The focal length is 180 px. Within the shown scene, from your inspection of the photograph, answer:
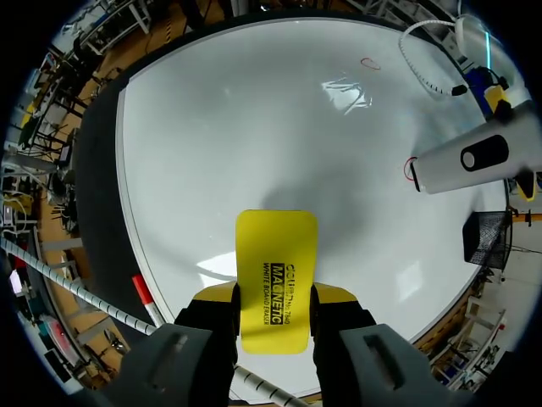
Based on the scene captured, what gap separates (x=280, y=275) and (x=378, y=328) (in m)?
0.06

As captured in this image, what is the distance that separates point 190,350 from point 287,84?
23.4 centimetres

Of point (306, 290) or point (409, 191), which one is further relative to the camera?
point (409, 191)

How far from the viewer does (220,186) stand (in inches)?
6.51

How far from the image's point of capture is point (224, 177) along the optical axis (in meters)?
0.17

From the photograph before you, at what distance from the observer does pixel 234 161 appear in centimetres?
16.7

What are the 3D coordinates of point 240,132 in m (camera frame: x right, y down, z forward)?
(-0.035, -0.076, 0.168)

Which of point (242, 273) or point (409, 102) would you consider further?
point (409, 102)

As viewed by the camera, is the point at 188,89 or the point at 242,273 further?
the point at 188,89

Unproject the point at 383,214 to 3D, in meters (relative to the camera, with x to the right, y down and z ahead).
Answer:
(0.116, 0.008, 0.166)

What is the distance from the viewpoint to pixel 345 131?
16.9 cm

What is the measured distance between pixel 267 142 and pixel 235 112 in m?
0.05

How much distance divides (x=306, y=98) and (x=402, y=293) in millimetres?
262

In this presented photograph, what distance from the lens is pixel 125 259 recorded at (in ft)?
0.53

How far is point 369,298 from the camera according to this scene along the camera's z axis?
0.16m

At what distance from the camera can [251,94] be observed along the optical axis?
0.17 m

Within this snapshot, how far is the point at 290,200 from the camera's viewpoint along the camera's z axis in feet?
0.54

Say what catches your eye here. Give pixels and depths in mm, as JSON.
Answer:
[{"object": "eraser", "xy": [274, 253], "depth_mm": 96}]
